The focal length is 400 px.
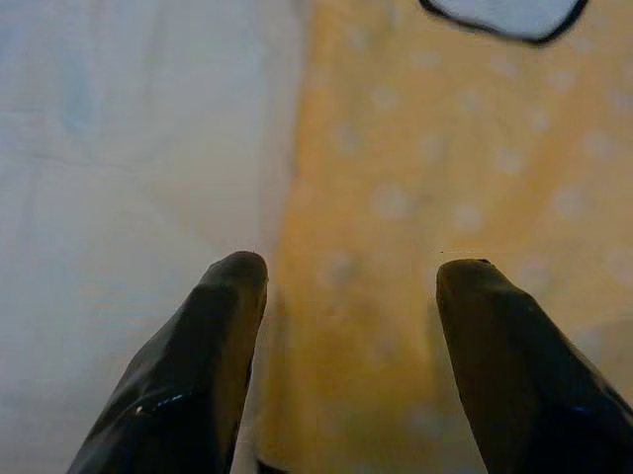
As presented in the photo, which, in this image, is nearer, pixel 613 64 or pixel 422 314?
pixel 422 314

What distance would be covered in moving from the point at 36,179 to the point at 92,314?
0.186 feet

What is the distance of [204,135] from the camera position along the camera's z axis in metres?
0.150

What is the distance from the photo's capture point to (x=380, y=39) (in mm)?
153

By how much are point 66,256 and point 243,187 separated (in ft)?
0.196

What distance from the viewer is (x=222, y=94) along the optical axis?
16.1cm

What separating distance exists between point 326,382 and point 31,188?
0.118 m

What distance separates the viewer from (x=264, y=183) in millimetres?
140

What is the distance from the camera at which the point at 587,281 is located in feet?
0.395

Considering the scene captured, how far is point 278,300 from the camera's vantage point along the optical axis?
0.124 m

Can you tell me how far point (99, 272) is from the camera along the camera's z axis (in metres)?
0.124

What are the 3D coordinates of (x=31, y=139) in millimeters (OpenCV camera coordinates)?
(-105, -36, 146)

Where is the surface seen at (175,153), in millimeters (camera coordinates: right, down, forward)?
(-52, -31, 146)

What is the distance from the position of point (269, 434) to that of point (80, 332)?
2.44 inches

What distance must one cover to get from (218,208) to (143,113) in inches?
2.15

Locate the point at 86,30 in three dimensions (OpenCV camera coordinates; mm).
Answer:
(-102, -93, 176)

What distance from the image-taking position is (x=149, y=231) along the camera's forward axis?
131 mm

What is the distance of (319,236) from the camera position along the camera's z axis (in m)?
0.128

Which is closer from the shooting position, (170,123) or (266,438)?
(266,438)
